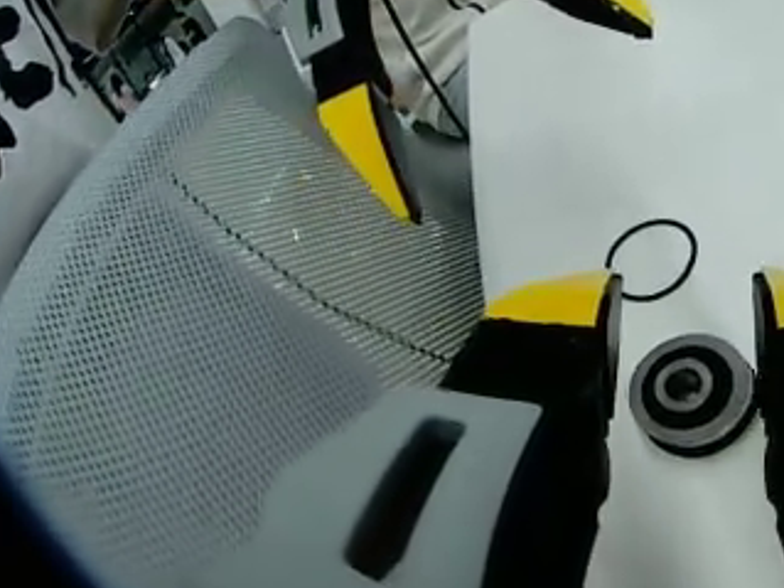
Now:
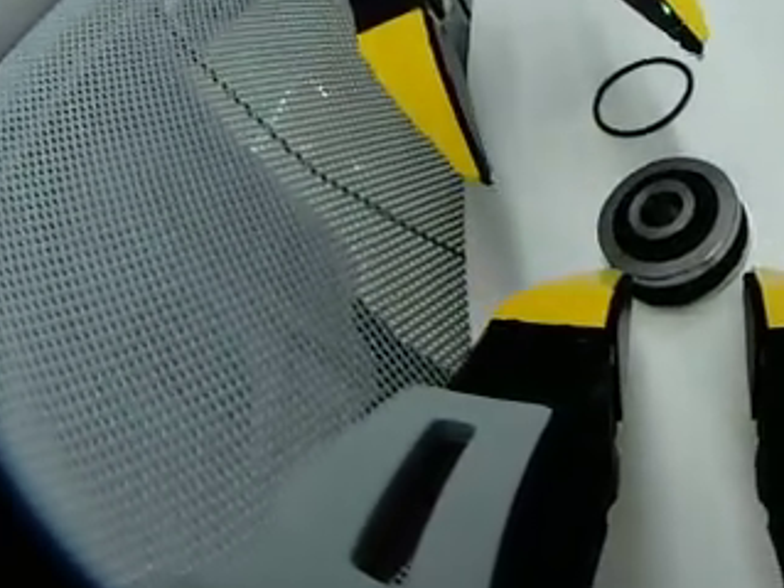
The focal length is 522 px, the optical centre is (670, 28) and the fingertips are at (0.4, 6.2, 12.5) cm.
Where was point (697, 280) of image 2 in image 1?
[719, 440]
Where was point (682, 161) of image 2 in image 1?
[696, 338]
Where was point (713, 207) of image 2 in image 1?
[729, 382]
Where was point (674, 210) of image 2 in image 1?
[695, 385]
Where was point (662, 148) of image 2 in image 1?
[675, 313]
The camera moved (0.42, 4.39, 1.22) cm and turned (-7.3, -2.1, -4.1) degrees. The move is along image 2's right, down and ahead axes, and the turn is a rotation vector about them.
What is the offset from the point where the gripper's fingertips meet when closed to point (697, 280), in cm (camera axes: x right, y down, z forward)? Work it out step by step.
Match in image 1: (719, 440)
Lens distortion: too large to triangulate
Estimated depth ≈ 12.2 cm
Right of the camera ≈ 0.7 cm
Down from the camera ≈ 6.4 cm
From the fingertips = (right, down, depth) - fingertips = (0.7, 6.4, 12.2) - (0.4, 6.2, 12.5) = (0.3, 0.2, -0.3) cm
Between the fingers? yes
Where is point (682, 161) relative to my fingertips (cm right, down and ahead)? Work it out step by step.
Match in image 1: (696, 338)
Lens distortion: too large to triangulate
Estimated depth ≈ 14.9 cm
Right of the camera = (x - centre x) · depth / focal length = (682 - 670) · 14.9 / 522 = 0.3 cm
Down from the camera = (y - centre y) · depth / focal length = (161 - 28) · 14.9 / 522 = 3.8 cm
From the fingertips = (right, down, depth) - fingertips = (0.3, 3.8, 14.9) - (0.4, 6.2, 12.5) = (-0.1, -2.4, 2.4) cm
Between the fingers? no
